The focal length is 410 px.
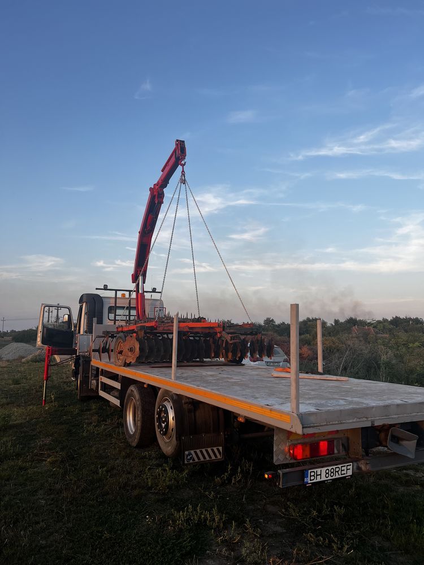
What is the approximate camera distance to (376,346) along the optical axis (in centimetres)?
1521

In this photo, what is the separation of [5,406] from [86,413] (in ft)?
6.95

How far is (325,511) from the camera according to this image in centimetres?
397

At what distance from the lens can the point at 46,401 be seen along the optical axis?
32.2ft

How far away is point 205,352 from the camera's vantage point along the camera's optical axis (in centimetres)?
783

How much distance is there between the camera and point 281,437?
326 cm

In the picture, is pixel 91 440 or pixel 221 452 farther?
pixel 91 440

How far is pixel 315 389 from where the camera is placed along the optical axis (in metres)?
4.39

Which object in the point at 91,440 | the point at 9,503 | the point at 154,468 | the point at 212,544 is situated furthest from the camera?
the point at 91,440

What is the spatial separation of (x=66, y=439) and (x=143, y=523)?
331 cm

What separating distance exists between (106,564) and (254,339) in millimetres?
4685

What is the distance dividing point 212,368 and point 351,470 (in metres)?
3.57

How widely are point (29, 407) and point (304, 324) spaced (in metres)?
17.1

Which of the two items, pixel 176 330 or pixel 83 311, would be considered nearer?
pixel 176 330

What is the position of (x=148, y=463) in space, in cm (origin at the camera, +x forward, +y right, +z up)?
(538, -84, -237)

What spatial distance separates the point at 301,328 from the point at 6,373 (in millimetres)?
14367

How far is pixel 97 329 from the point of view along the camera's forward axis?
981 cm

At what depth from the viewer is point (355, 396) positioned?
3.79 meters

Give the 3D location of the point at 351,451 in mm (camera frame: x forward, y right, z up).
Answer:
(3512, 1200, -1448)

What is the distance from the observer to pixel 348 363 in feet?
43.3

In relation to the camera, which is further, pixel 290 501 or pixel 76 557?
pixel 290 501

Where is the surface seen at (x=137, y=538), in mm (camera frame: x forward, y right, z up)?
(3463, -629, -2164)

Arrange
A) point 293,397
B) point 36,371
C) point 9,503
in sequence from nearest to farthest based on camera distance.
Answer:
point 293,397 < point 9,503 < point 36,371
